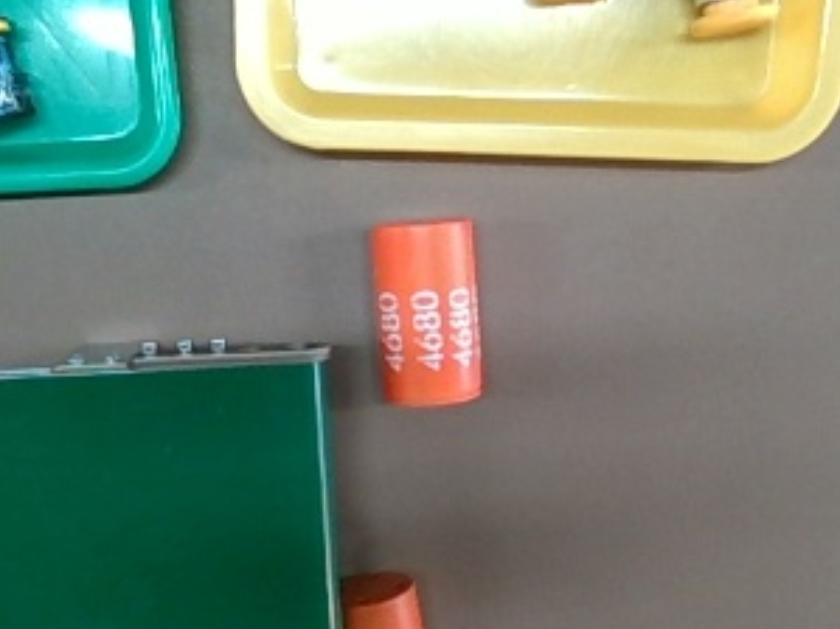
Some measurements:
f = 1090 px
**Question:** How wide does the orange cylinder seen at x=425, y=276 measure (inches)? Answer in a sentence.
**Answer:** From the image, the width of the orange cylinder seen at x=425, y=276 is estimated at 1.8 in.

